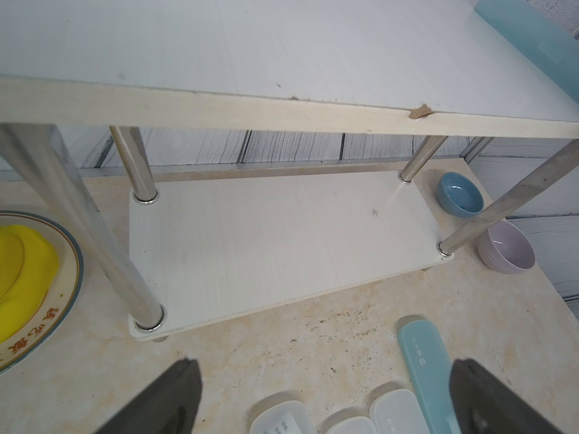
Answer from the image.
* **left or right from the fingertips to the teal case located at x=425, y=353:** Right.
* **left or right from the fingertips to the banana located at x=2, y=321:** Left.
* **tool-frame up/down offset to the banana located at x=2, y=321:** Down 12.0 cm.
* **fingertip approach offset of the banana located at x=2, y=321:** 13.2 cm.
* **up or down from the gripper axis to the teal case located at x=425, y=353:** Down.
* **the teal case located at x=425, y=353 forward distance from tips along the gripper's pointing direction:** 22.8 cm.
